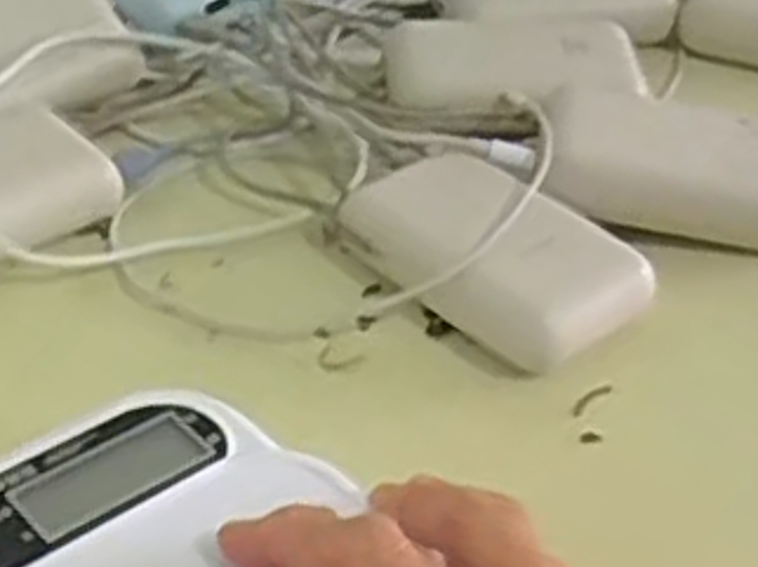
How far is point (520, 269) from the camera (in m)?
0.477
